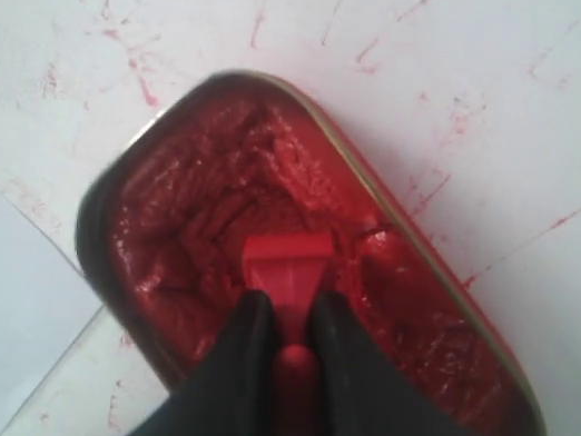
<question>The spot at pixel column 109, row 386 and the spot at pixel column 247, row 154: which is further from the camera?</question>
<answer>The spot at pixel column 109, row 386</answer>
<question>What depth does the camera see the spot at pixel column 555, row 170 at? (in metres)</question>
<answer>Approximately 0.142 metres</answer>
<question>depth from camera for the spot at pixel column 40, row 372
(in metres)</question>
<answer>Approximately 0.192 metres</answer>
